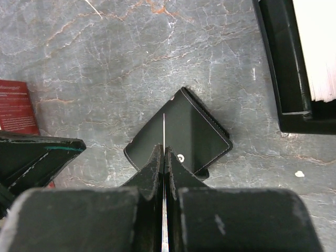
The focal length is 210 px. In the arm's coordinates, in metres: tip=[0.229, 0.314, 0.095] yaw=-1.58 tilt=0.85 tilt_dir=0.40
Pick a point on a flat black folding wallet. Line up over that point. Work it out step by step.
Flat black folding wallet: pixel (181, 134)
Going straight down, the gripper lands at: (192, 136)
Offset right in the picture: about -0.012 m
Offset up in the picture: about 0.002 m
Picture right, in the arm's axes = (cos(yaw), sin(yaw)) = (cos(-1.58), sin(-1.58)) = (-0.009, -1.000)
Picture up, in the arm's axes = (-sin(yaw), cos(yaw)) = (1.000, -0.009)
Move = offset right * picture right + offset up * picture up = -0.012 * (-0.009, -1.000) + 0.002 * (1.000, -0.009) = (0.002, 0.012) m
Target = tip + move = (0.229, 0.314) + (0.002, 0.012) = (0.231, 0.326) m
Distance to move = sqrt(0.002^2 + 0.012^2) = 0.012 m
Lined up to begin with (within 0.02 m)? 0.012 < 0.02, so yes
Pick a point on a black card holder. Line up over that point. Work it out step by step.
Black card holder: pixel (286, 79)
Going straight down, the gripper lands at: (192, 136)
Offset right in the picture: about 0.080 m
Offset up in the picture: about 0.052 m
Picture right, in the arm's axes = (cos(yaw), sin(yaw)) = (cos(-1.58), sin(-1.58)) = (-0.009, -1.000)
Picture up, in the arm's axes = (-sin(yaw), cos(yaw)) = (1.000, -0.009)
Move = offset right * picture right + offset up * picture up = 0.080 * (-0.009, -1.000) + 0.052 * (1.000, -0.009) = (0.051, -0.080) m
Target = tip + move = (0.229, 0.314) + (0.051, -0.080) = (0.280, 0.234) m
Distance to move = sqrt(0.051^2 + (-0.080)^2) = 0.095 m
Lined up to begin with (within 0.02 m)? 0.095 >= 0.02, so no
